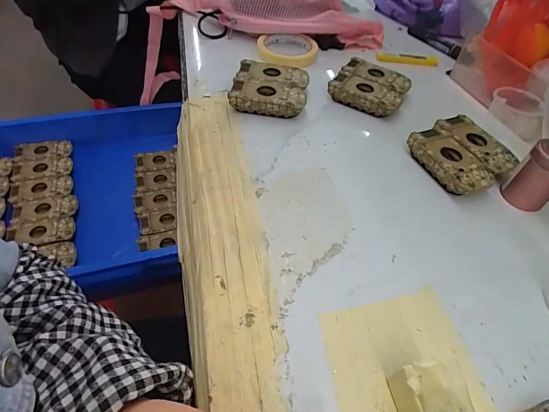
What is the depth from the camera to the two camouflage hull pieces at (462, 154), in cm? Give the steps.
Edge pixels: (433, 124), (493, 184)
True size across the line of sight: about 10.0 cm
Size in the image = sqrt((493 - 433)^2 + (184 - 124)^2) = 85 px
Focal length: about 330 px
Depth = focal length * true size / size in the image = 330 * 10.0 / 85 = 38.8 cm
